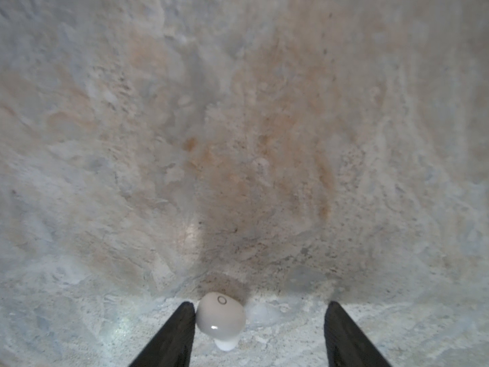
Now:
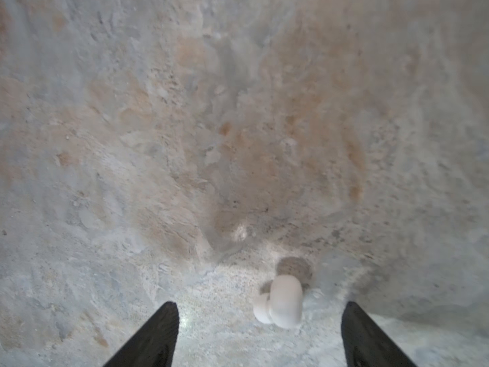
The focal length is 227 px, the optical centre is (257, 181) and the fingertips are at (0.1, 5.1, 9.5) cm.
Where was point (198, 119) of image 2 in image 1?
[157, 131]
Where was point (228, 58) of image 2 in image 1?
[195, 66]
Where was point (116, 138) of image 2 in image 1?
[42, 147]
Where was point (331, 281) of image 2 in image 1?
[298, 295]
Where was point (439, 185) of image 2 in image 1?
[395, 205]
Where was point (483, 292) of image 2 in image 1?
[422, 293]
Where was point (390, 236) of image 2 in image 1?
[352, 251]
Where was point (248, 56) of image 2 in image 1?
[219, 68]
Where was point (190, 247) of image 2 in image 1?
[146, 273]
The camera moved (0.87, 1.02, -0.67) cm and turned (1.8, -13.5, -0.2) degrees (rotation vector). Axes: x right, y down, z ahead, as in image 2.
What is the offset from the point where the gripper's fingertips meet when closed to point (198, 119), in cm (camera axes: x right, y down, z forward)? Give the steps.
Same point in image 1: (157, 131)
Lens distortion: small
Without the rotation = (157, 131) rotated by (-1.8, 13.5, 0.2) degrees = (216, 141)
Shift in y = 141 - 119 = 22 px
Pixels from centre = 141 - 181 = -40 px
Depth = (focal length * move down - pixels from centre * move ahead) / shift = (227 * 1.02 - (-40) * (-0.67)) / 22 = (231.54 - 26.8) / 22 = 204.74 / 22 = 9.3 cm
Right of the camera = (x - centre x) * depth / focal length = (198 - 257) * 9.3 / 227 = -2.4 cm
Down from the camera = (y - centre y) * depth / focal length = (119 - 181) * 9.3 / 227 = -2.5 cm
Offset = (right, down, depth) - fingertips = (-2.4, -2.5, 9.3) - (0.1, 5.1, 9.5) = (-2.5, -7.6, -0.2) cm
Between the fingers? no
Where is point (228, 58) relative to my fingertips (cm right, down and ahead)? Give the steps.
Same point in image 1: (195, 66)
Lens distortion: small
Without the rotation = (195, 66) rotated by (-1.8, 13.5, 0.2) degrees = (251, 78)
Shift in x = 251 - 228 = 23 px
Pixels from centre = 251 - 257 = -6 px
Depth = (focal length * move right - pixels from centre * move ahead) / shift = (227 * 0.87 - (-6) * (-0.67)) / 23 = (197.49 - 4.02) / 23 = 193.47 / 23 = 8.4 cm
Right of the camera: about -1.1 cm
Down from the camera: about -4.3 cm
Offset = (right, down, depth) - fingertips = (-1.1, -4.3, 8.4) - (0.1, 5.1, 9.5) = (-1.2, -9.4, -1.1) cm
Between the fingers? no
